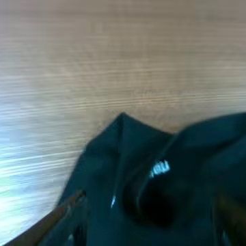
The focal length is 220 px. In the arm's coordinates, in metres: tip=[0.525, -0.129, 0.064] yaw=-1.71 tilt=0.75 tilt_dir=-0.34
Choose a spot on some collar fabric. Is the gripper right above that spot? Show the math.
Collar fabric: pixel (207, 157)
Going straight down, the gripper lands at: (133, 195)
Gap right in the picture ~ 0.059 m
Gap up in the picture ~ 0.030 m
Picture right, in the arm's axes = (cos(yaw), sin(yaw)) = (cos(-1.71), sin(-1.71)) = (-0.139, -0.990)
Picture up, in the arm's axes = (-sin(yaw), cos(yaw)) = (0.990, -0.139)
Move = gap right * picture right + gap up * picture up = 0.059 * (-0.139, -0.990) + 0.030 * (0.990, -0.139) = (0.021, -0.063) m
Goal = tip + move = (0.525, -0.129) + (0.021, -0.063) = (0.546, -0.192) m
Distance to move = sqrt(0.021**2 + (-0.063)**2) = 0.066 m
Lined up (within 0.02 m)? 0.066 >= 0.02, so no
